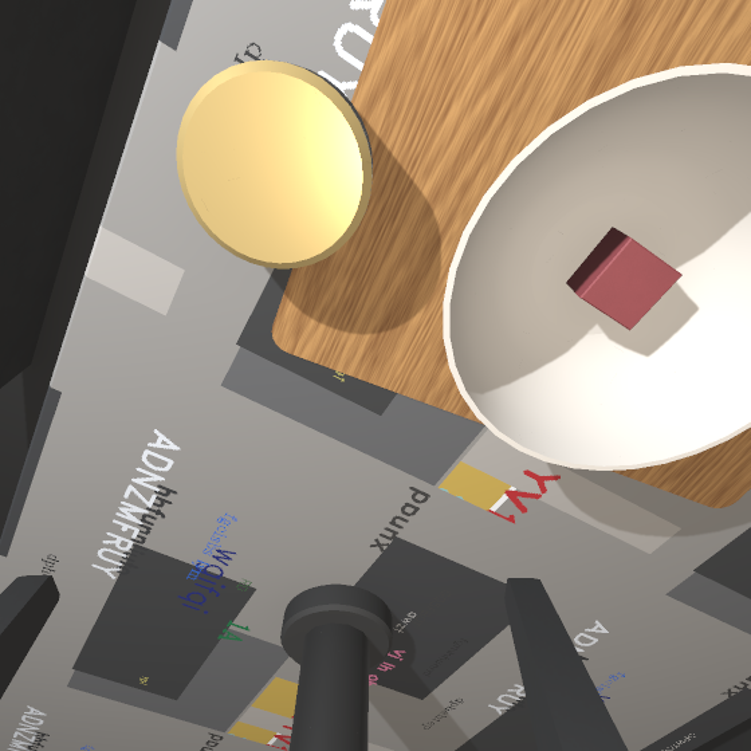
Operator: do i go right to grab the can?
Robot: No.
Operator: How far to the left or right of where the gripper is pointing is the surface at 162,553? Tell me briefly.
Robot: About 5.7 in left, I think.
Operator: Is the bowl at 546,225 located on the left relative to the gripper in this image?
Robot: No.
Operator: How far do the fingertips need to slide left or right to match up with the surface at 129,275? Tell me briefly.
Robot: 4.6 in left.
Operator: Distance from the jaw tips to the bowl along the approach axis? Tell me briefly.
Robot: Looks like 7.6 in.
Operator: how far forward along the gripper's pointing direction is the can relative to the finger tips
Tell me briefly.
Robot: The can: 6.4 in.
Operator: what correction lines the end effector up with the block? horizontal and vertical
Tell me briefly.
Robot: Jog 5.4 in right and 0.5 in up.
